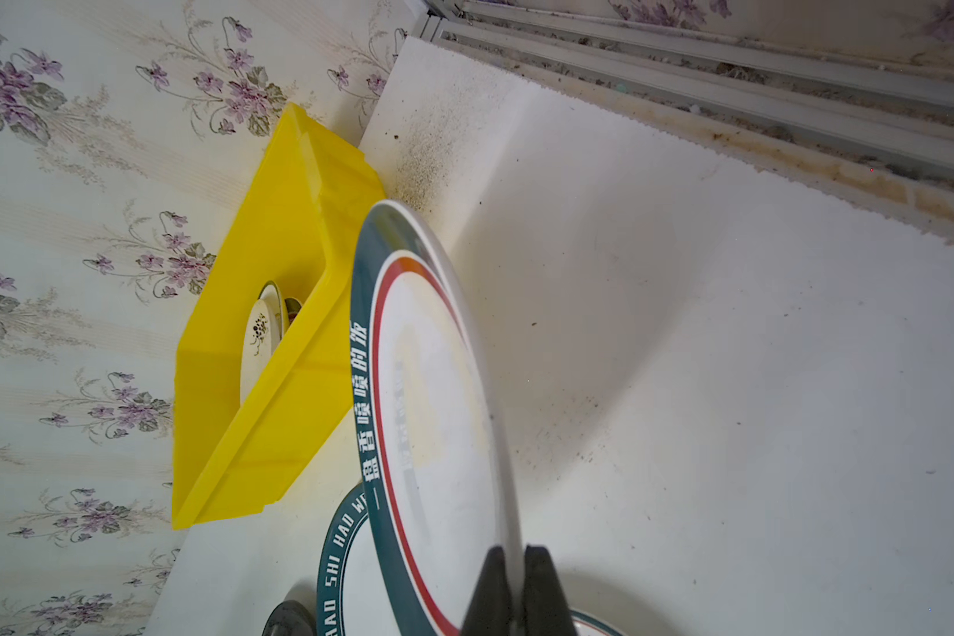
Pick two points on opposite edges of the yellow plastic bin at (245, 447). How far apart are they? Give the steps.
Physical size ≈ 40.6 cm
Edges: (242, 515), (306, 115)
Size in the image = sqrt((306 - 242)^2 + (515 - 115)^2) = 405 px
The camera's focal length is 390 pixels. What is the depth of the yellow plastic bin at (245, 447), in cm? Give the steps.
Depth = focal length * physical size / size in the image = 390 * 40.6 / 405 = 39.1 cm
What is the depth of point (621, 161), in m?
0.245
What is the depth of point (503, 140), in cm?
32.0
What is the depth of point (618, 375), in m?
0.225
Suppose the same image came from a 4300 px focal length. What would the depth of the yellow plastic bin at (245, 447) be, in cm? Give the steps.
Depth = focal length * physical size / size in the image = 4300 * 40.6 / 405 = 431.1 cm
